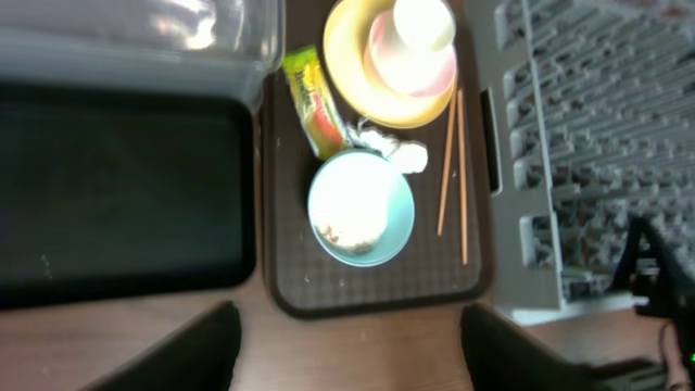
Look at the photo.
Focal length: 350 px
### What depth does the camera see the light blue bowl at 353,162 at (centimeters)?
Approximately 38.4 centimeters

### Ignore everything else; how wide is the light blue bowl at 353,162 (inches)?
Approximately 4.8 inches

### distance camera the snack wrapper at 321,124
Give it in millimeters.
Approximately 405 millimeters

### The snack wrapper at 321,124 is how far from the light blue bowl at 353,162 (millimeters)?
Approximately 62 millimeters

